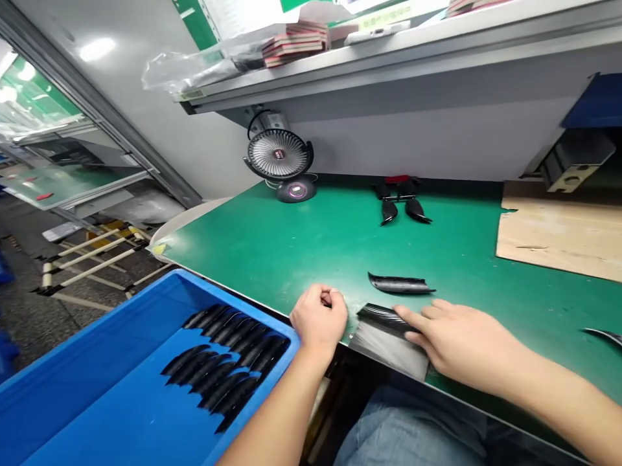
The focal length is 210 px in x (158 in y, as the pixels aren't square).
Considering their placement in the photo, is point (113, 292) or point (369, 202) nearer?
point (369, 202)

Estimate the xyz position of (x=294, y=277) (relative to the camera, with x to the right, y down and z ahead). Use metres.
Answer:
(-0.033, 0.122, 0.424)

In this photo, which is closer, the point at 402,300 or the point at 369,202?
the point at 402,300

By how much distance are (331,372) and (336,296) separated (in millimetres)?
373

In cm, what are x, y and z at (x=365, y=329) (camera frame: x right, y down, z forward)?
(8.1, 19.1, 30.2)

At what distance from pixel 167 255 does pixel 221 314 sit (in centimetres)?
26.6

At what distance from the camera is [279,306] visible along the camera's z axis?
382mm

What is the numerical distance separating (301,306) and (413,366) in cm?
17.7

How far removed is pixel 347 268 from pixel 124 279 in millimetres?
2441

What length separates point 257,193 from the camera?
2.659 feet

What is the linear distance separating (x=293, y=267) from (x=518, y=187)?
636mm

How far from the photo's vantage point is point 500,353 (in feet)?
0.63

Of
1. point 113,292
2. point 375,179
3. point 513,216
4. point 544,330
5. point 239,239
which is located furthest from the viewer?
point 113,292

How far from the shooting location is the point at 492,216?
1.433ft

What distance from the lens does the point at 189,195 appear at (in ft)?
5.82

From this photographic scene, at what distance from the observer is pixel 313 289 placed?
328 mm

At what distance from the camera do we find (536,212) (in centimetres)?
42.2

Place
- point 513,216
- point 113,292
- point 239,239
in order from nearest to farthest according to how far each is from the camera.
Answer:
point 513,216 → point 239,239 → point 113,292

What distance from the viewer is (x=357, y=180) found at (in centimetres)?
71.6

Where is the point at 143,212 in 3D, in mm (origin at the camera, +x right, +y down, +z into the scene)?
(-1601, -264, 2102)

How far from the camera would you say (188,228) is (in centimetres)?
71.8

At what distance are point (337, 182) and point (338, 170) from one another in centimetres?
7.4

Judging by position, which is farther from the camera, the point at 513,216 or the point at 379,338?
the point at 513,216
